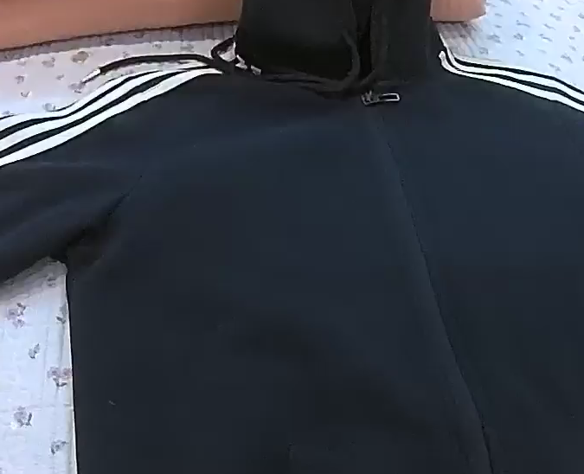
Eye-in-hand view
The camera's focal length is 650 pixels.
Find the big dark hoodie and give the pixel.
Answer: (333, 301)
Does the point at (477, 244) or the point at (575, 384) sit farther from the camera?
Answer: point at (477, 244)
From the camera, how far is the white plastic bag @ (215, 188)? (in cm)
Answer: Not in frame.
